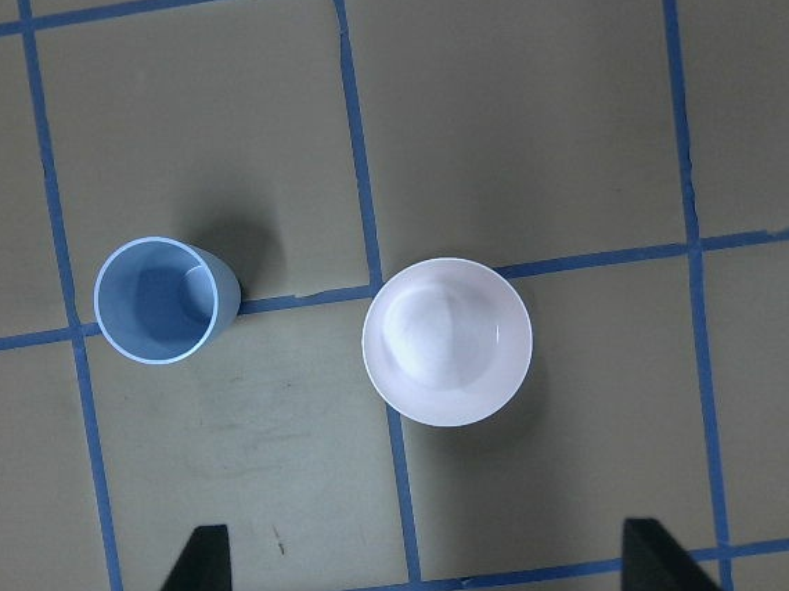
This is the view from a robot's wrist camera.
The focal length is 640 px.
What left-right shift would put the TCP in line with the cup near <166, 295>?
[A] right: 17.1 centimetres [B] left: 17.1 centimetres
Answer:
[B] left: 17.1 centimetres
How far into the scene is the cup near <166, 295>, counting from the camera?
[A] 181.7 centimetres [B] 48.9 centimetres [C] 117.3 centimetres [D] 75.7 centimetres
Answer:
[B] 48.9 centimetres
Vertically, in the gripper's view, how far is the cup near <166, 295> from the jaws' center line?
[A] down: 2.8 centimetres [B] up: 2.8 centimetres
Answer:
[B] up: 2.8 centimetres
